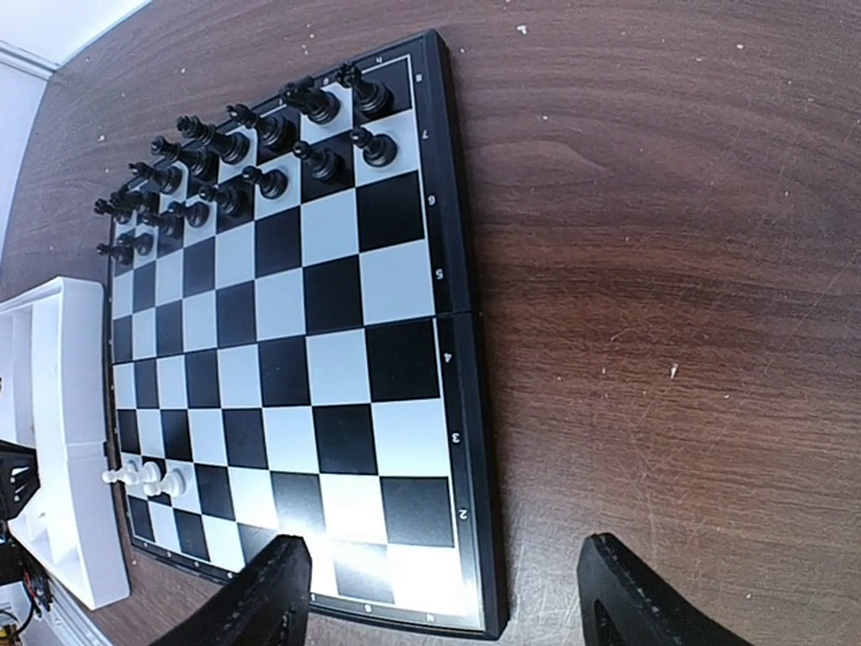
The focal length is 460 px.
Ignoring sideways offset, the board at pixel <297, 343> is ahead of the fingertips along the tool axis by 0.121 metres.
To face the black chessmen at pixel <232, 147> head-on, the arm should shift in its camera frame up.
Looking down the gripper's axis, the fingertips are behind the black chessmen at pixel <232, 147> by 0.180 metres.
The side-to-side move that centers the gripper on the black chessmen at pixel <232, 147> is 0.116 metres left.
To line the gripper up with the board at pixel <297, 343>, it needs to move 0.067 metres left.
